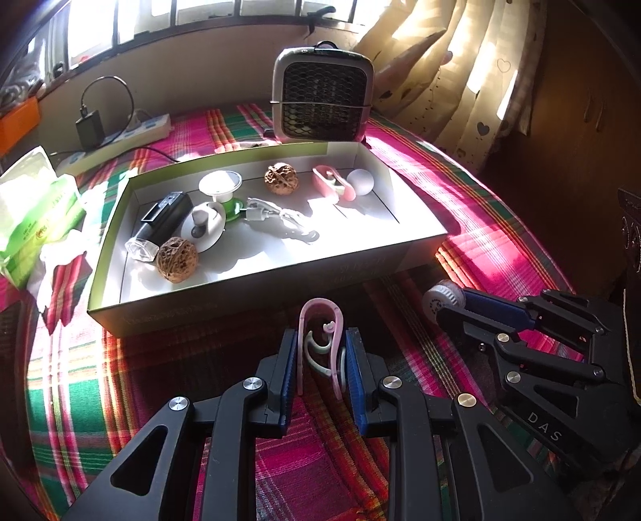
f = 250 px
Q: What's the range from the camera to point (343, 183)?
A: Close to 0.212 m.
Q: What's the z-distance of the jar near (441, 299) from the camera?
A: It's roughly 0.143 m from the lens.
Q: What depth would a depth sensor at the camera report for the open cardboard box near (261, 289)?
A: It's roughly 0.130 m from the lens.
